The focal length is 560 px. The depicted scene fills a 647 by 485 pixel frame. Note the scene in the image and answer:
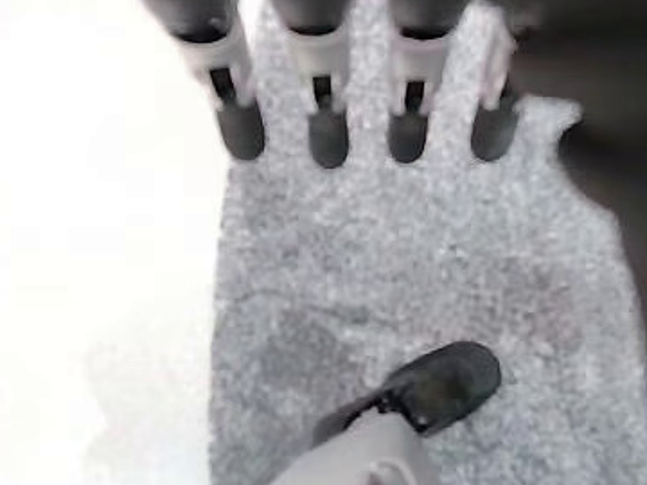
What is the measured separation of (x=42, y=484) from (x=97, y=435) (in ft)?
0.249

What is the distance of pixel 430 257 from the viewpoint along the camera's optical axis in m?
0.576

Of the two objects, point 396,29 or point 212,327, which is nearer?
point 396,29

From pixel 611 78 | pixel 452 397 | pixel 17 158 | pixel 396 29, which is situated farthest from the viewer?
pixel 17 158

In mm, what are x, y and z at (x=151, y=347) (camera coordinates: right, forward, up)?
(-183, 605, -113)

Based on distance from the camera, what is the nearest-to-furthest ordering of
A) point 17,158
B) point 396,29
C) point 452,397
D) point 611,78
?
point 611,78 → point 396,29 → point 452,397 → point 17,158

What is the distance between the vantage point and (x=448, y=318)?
0.560m

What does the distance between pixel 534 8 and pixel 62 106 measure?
70.5cm

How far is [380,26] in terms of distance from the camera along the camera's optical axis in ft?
2.095

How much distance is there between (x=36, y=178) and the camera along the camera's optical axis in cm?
65.7

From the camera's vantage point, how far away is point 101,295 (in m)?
0.623

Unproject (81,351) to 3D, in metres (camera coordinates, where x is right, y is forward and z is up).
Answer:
(-0.258, 0.613, -0.118)

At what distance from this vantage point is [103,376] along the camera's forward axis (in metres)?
0.605

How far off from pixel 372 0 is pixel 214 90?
1.849ft

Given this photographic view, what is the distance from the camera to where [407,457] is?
27.2 centimetres

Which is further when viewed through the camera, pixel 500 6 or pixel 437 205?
pixel 437 205

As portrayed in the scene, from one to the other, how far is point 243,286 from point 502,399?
0.294 meters

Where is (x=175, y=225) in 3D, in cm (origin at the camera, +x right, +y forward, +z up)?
(-16.1, 62.9, 1.8)

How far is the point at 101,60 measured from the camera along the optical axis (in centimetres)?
67.7

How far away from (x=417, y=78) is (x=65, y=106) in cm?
62.9

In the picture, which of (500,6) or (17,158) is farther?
(17,158)

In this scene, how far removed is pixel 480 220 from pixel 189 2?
1.689ft

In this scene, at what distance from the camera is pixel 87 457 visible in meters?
0.591
